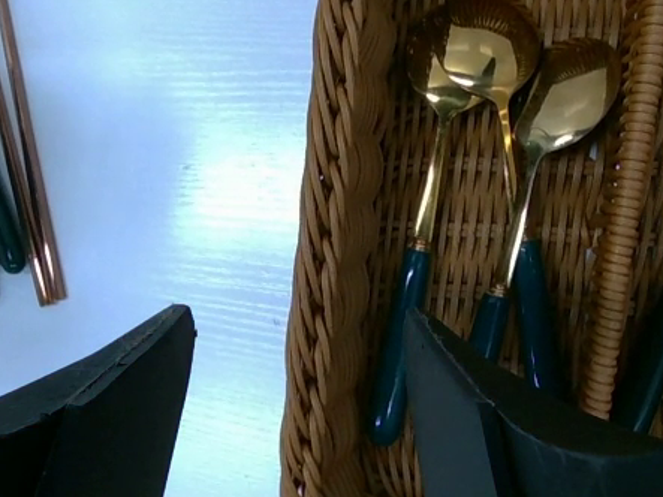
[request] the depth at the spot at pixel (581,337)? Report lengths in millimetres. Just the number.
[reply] 232
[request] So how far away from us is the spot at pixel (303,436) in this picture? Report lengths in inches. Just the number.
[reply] 8.3
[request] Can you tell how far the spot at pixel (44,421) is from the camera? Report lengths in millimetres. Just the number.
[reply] 75
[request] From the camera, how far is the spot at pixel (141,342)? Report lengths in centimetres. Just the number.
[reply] 11.3
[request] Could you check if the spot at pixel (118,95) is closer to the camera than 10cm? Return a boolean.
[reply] False
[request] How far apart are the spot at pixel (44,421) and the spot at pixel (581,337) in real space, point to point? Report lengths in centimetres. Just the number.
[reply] 20.8
